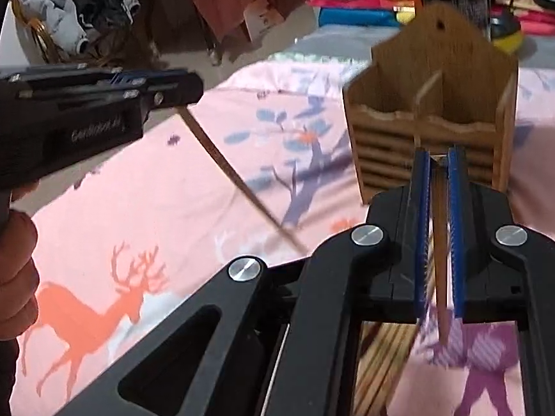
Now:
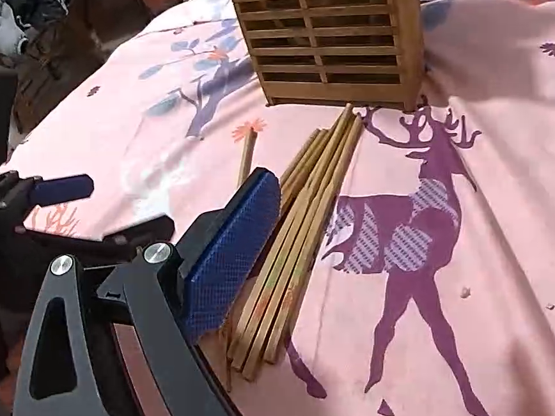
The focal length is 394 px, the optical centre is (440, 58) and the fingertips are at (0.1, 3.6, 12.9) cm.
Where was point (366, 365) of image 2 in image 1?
out of view
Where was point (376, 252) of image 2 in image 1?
[460, 352]
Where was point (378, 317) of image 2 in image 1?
[459, 401]
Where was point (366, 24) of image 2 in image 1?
[469, 166]
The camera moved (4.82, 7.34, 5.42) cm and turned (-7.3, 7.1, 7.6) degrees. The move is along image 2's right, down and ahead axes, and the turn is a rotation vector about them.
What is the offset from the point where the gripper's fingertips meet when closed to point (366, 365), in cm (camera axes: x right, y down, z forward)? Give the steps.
Match in image 1: out of view, so can't triangulate
Estimated depth ≈ 14.7 cm
Right of the camera ≈ -3.6 cm
Down from the camera ≈ 15.0 cm
From the fingertips = (right, down, depth) − fingertips = (-3.6, 15.0, 14.7) − (0.1, 3.6, 12.9) = (-3.7, 11.4, 1.8) cm
Is that point where the fingertips would close? no
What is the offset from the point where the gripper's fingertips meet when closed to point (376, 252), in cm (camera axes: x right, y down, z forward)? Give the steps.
Match in image 1: (460, 352)
Lens distortion: too large to triangulate
Estimated depth ≈ 20.4 cm
Right of the camera ≈ -3.7 cm
Down from the camera ≈ 11.1 cm
From the fingertips = (right, down, depth) − fingertips = (-3.7, 11.1, 20.4) − (0.1, 3.6, 12.9) = (-3.8, 7.5, 7.5) cm
Is that point where the fingertips would close? no
